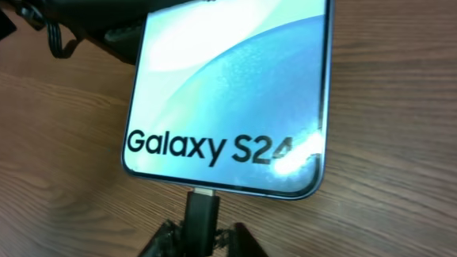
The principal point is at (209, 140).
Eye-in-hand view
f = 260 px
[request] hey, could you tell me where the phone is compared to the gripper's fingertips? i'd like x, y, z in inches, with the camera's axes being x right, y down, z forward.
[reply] [0.3, -1.7, -0.3]
